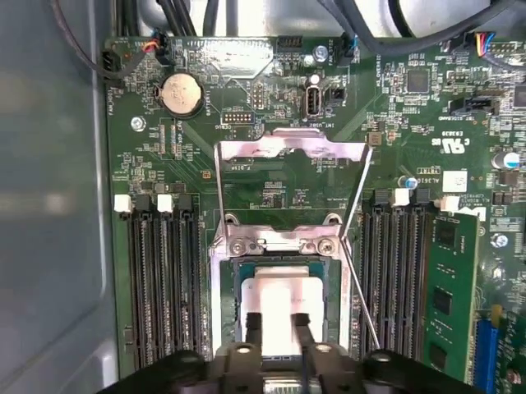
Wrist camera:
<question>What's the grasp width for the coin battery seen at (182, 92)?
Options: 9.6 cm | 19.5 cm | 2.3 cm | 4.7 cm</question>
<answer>2.3 cm</answer>
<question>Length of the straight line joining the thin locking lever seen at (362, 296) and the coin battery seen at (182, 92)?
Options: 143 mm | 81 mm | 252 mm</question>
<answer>143 mm</answer>
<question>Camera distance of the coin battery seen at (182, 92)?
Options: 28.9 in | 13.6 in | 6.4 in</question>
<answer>6.4 in</answer>
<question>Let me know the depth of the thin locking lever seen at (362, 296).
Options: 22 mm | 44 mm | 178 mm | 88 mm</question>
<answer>178 mm</answer>
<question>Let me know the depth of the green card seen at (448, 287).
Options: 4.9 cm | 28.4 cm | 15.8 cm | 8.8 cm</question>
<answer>15.8 cm</answer>
